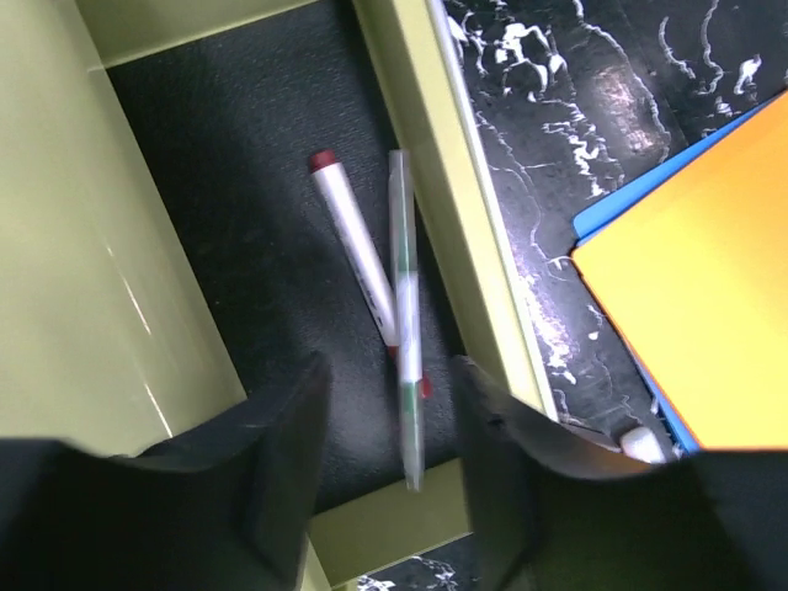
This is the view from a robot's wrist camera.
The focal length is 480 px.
To be in line with the dark red cap at x=323, y=160, the fingertips should slide 30 mm left.
The lateral shift required before the jaws line up with the glossy olive-green open box at x=100, y=246 is 70 mm left.
In the pointing direction, the distance still to close between the jaws and the dark red cap at x=323, y=160 is 98 mm.
